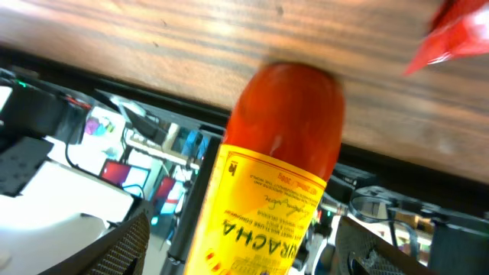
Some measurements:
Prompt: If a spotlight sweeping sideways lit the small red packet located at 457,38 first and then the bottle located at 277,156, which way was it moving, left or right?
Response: Left.

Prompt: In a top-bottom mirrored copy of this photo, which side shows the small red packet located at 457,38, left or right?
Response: Right.

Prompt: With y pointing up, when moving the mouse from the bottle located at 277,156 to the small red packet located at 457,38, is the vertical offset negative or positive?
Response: Positive.

